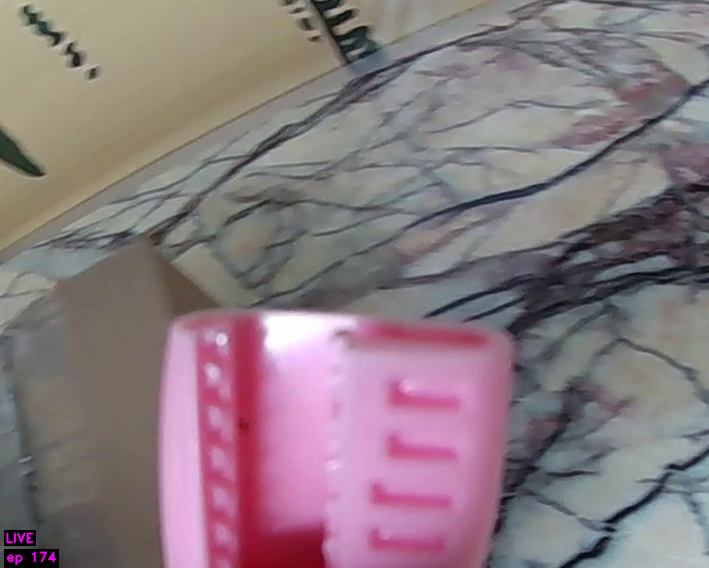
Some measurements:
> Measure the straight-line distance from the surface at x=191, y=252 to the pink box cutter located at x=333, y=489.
approximately 44.9cm
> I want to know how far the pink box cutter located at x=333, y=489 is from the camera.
approximately 6.8cm
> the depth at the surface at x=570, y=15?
approximately 45.2cm
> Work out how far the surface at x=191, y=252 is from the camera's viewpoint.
approximately 50.1cm
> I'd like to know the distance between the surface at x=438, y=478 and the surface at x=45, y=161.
approximately 56.9cm
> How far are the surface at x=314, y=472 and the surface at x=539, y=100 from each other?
approximately 40.0cm
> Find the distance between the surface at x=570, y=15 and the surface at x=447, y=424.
approximately 45.0cm
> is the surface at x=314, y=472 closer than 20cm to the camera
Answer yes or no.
yes
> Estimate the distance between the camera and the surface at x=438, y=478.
approximately 6.7cm
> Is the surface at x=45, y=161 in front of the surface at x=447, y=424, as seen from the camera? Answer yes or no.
no
